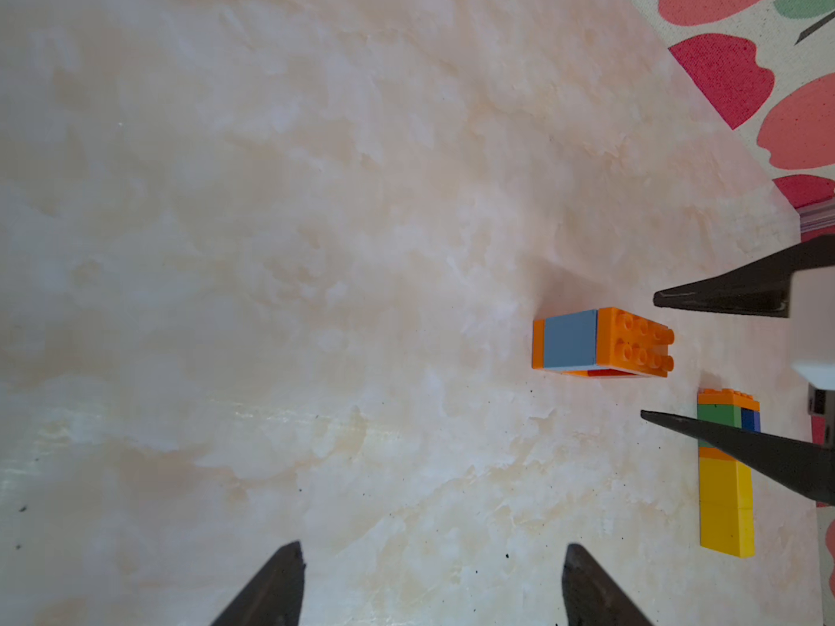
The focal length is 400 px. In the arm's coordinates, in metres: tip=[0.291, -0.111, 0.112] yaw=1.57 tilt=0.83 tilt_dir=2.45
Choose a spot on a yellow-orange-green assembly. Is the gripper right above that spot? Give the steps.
Yellow-orange-green assembly: pixel (725, 511)
Spot straight below the gripper: (304, 485)
Gap right in the image ≈ 0.378 m
Gap up in the image ≈ -0.064 m
Image right, in the arm's axes = (cos(yaw), sin(yaw)) = (cos(1.57), sin(1.57)) = (0.001, 1.000)
Image up, in the arm's axes = (-sin(yaw), cos(yaw)) = (-1.000, 0.001)
Move = gap right × image right + gap up × image up = 0.378 × (0.001, 1.000) + (-0.064) × (-1.000, 0.001) = (0.064, 0.378) m
Goal = tip + move = (0.291, -0.111) + (0.064, 0.378) = (0.355, 0.267) m
Length of the move = √(0.064² + 0.378²) = 0.383 m
Lined up (within 0.02 m)? 0.383 ≥ 0.02, so no
